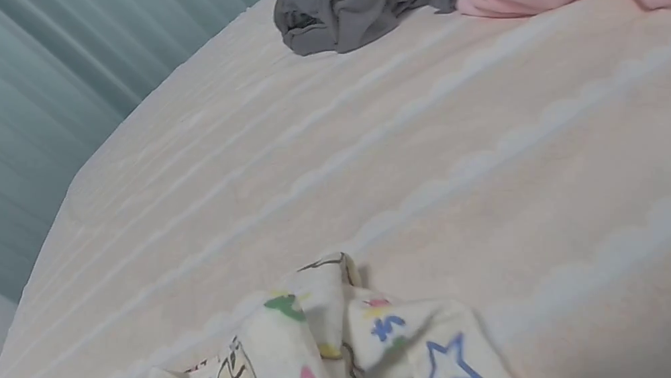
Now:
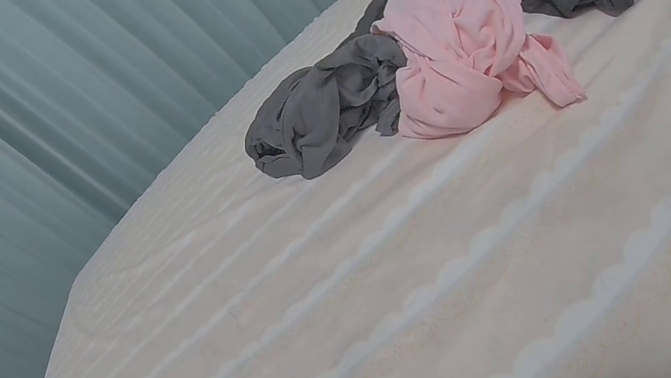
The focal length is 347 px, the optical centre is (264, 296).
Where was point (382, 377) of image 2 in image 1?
[412, 253]
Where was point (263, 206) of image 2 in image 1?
[285, 81]
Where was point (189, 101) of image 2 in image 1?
out of view
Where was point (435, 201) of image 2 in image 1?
[497, 70]
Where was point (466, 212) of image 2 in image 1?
[535, 83]
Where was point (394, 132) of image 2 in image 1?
[451, 9]
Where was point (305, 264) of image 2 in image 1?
[327, 132]
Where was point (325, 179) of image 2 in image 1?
[363, 52]
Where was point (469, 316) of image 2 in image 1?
[537, 190]
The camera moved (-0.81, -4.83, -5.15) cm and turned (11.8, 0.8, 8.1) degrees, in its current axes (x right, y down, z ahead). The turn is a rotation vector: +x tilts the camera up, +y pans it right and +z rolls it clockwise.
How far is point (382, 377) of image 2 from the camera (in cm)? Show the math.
Same point in image 1: (412, 253)
Lens distortion: too large to triangulate
Depth by eye ≈ 20.9 cm
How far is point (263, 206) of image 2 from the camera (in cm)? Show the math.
Same point in image 1: (285, 81)
Lens distortion: too large to triangulate
Depth by eye ≈ 45.0 cm
